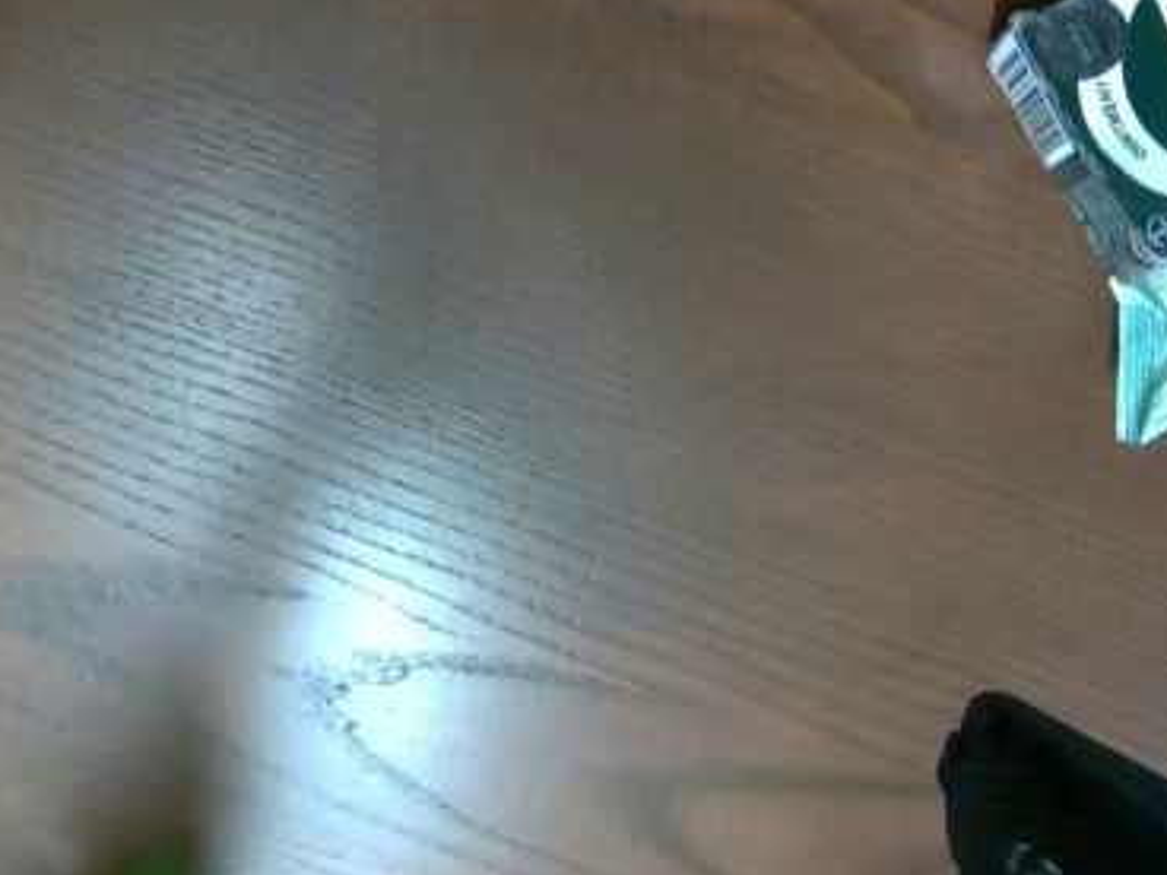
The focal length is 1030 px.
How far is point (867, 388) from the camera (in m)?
0.278
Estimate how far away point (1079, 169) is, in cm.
22.8
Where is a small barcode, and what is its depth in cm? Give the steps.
Location: (1022, 87)
Edge pixels: (1001, 46), (1061, 158)
Size in pixels = sqrt((1061 - 1001)**2 + (158 - 46)**2) = 127 px
True size ~ 2.9 cm
Distance = focal length * true size / size in pixels = 1030 * 2.9 / 127 = 23.5 cm
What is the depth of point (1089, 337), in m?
0.271
